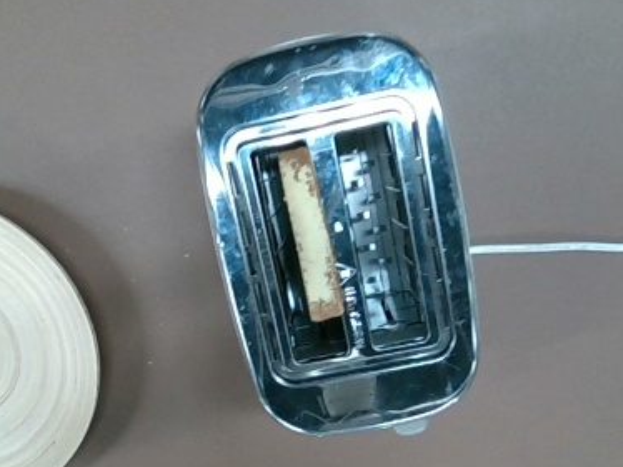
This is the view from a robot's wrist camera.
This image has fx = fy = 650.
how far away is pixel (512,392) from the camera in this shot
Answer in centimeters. Pixel (512,392) sits about 59.8 centimeters away.
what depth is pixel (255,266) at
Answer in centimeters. I'd say 40.9 centimeters.
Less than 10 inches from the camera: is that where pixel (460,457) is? No
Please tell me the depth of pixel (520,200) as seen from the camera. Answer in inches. Its depth is about 22.8 inches.
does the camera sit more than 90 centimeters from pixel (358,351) No
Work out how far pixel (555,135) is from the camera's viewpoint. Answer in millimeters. Its depth is about 573 millimeters.
